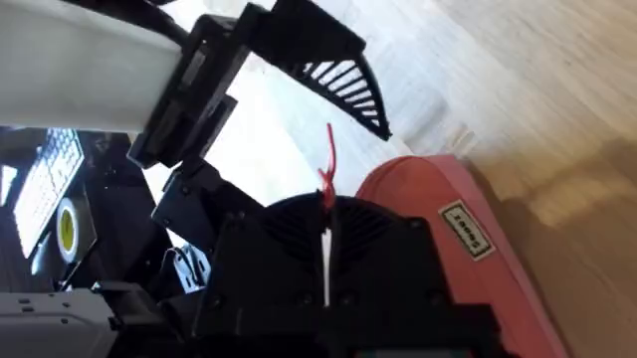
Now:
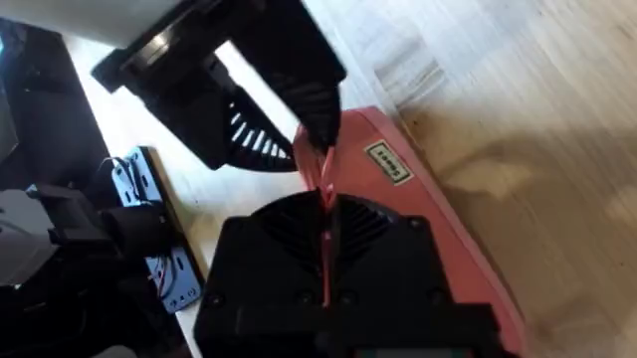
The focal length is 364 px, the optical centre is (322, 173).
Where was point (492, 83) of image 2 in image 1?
[529, 139]
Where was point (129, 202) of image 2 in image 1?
[190, 287]
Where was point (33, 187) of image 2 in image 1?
[96, 285]
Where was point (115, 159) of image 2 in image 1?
[175, 249]
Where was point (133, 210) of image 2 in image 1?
[191, 297]
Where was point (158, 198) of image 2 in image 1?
hidden
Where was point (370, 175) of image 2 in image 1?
hidden
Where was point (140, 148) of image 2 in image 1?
hidden
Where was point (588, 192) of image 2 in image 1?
out of view
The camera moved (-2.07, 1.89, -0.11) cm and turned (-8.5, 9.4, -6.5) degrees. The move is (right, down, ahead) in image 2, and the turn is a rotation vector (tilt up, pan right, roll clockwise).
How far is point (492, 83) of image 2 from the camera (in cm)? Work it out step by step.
Same point in image 1: (529, 139)
Lens distortion: small
Corrected for the turn = (529, 139) rotated by (8.5, -9.4, 6.5) degrees = (465, 107)
Disparity in x = 465 − 492 = -27 px
Pixels from centre = 465 − 322 = 143 px
Depth = (focal length × move right − pixels from centre × move ahead) ÷ disparity = (364 × (-2.07) − 143 × (-0.11)) ÷ (-27) = (-753.48 − (-15.73)) ÷ (-27) = -737.75 ÷ (-27) = 27.3 cm
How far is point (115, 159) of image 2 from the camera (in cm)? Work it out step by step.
Same point in image 1: (175, 249)
Lens distortion: small
Corrected for the turn = (175, 249) rotated by (8.5, -9.4, 6.5) degrees = (98, 176)
Disparity in x = 98 − 115 = -17 px
Pixels from centre = 98 − 322 = -224 px
Depth = (focal length × move right − pixels from centre × move ahead) ÷ disparity = (364 × (-2.07) − (-224) × (-0.11)) ÷ (-17) = (-753.48 − 24.64) ÷ (-17) = -778.12 ÷ (-17) = 45.8 cm
